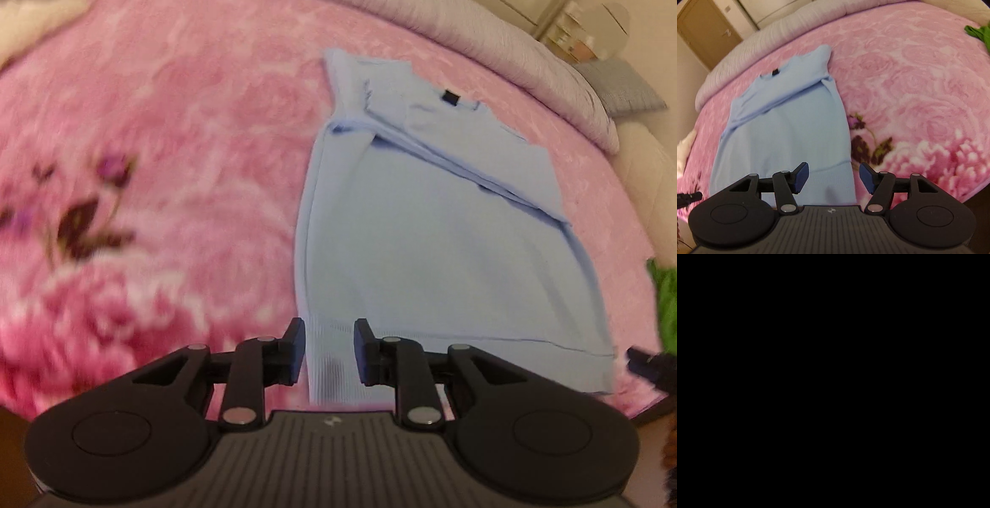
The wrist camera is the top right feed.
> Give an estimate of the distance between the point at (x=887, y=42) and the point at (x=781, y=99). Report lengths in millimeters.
362
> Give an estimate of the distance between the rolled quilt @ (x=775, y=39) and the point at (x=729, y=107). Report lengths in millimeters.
478
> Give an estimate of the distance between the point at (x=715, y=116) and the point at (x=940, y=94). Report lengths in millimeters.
968
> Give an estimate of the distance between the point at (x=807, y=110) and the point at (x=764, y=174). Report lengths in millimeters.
162
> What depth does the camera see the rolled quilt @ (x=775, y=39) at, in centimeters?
69.4
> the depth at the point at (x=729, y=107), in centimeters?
58.2
